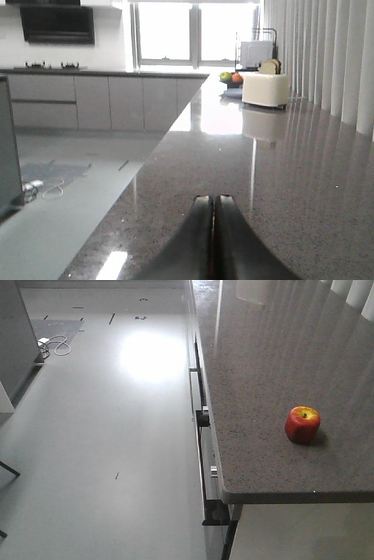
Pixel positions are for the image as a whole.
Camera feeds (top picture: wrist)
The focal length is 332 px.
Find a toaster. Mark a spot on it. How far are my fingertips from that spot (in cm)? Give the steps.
Where the fingertips would meet: at (214, 218), depth ≈ 12.0 cm
Toaster: at (266, 89), depth ≈ 156.3 cm
Ahead = object depth - fingertip depth = 156.3 - 12.0 = 144.3 cm
Right of the fingertips ≈ 24.6 cm
Down from the fingertips ≈ -24.8 cm
Distance = √(ahead² + right² + down²) = √(144.3² + 24.6² + (-24.8)²) = 148.5 cm
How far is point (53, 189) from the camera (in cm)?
276.4
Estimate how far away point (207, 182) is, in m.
0.701
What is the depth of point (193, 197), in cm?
62.8
